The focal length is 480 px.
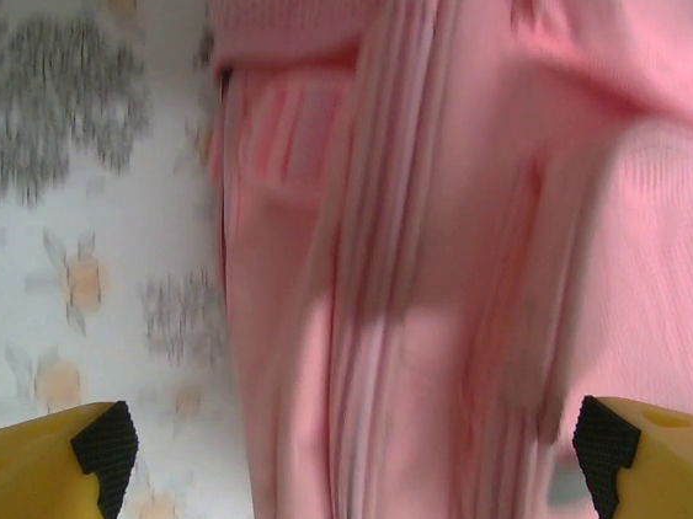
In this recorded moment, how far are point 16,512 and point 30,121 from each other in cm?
12.5

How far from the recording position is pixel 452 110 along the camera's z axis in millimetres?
109

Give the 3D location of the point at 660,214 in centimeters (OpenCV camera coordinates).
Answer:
(7.8, -1.1, 11.7)

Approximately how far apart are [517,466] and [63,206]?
0.495 feet

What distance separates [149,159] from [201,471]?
0.379 ft

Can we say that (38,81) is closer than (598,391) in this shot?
No

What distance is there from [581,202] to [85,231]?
0.482 feet

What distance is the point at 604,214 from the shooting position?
10.6cm

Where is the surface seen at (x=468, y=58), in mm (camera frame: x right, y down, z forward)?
(28, -47, 110)

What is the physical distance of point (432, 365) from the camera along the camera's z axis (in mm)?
116

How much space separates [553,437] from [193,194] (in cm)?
13.3

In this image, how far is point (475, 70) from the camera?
0.366 ft

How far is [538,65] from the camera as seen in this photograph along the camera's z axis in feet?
0.390

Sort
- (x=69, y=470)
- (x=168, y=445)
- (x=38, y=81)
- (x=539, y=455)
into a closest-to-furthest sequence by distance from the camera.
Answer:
(x=69, y=470)
(x=539, y=455)
(x=38, y=81)
(x=168, y=445)

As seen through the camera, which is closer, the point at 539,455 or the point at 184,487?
the point at 539,455

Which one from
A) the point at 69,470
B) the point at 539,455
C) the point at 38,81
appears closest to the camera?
the point at 69,470

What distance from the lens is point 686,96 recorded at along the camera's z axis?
0.122 meters

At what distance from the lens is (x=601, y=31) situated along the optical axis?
0.112m

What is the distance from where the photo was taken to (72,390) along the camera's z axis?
15.9 cm

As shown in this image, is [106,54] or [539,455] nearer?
[539,455]

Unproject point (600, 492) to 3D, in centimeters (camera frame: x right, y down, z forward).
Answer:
(4.6, 4.2, 8.7)

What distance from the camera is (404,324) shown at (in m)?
0.112

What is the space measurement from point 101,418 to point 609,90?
135mm
